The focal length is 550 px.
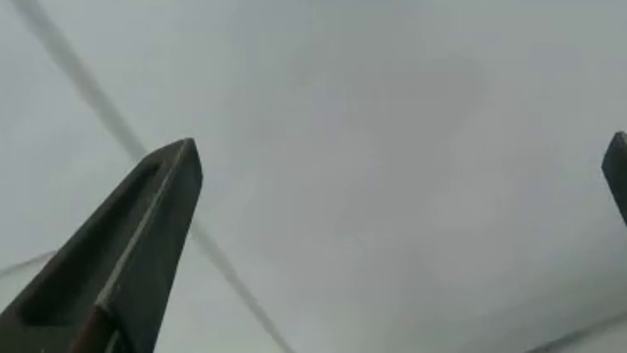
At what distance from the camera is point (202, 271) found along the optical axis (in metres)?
0.31

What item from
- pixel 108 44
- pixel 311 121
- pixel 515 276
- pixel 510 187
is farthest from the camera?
pixel 515 276

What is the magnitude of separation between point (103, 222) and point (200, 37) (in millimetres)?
119

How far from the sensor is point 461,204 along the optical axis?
33.3 centimetres

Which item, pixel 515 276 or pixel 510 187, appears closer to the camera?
pixel 510 187

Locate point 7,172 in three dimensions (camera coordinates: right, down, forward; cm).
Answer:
(-12.0, -0.2, 22.8)

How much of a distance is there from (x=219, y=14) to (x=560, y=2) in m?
0.15

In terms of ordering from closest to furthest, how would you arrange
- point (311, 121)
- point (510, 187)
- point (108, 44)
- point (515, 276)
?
1. point (108, 44)
2. point (311, 121)
3. point (510, 187)
4. point (515, 276)

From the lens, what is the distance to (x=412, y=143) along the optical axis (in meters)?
0.28

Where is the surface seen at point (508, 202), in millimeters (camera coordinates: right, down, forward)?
(128, 17, 349)

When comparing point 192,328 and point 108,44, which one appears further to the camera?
point 192,328

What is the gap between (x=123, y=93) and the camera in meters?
0.21

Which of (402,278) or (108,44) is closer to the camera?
(108,44)

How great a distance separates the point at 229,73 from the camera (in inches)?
8.59

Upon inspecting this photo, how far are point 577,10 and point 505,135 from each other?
0.255 feet

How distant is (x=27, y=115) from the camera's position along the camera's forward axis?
211mm

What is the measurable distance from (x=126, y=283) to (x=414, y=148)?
0.689ft

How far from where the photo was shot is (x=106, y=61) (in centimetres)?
20.2

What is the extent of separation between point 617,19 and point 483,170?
4.19 inches

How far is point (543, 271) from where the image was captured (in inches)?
17.77

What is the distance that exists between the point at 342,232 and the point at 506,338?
1.081 ft

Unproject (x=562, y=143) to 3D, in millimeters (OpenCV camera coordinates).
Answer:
(149, -20, 316)

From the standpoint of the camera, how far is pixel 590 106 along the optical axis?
296 mm
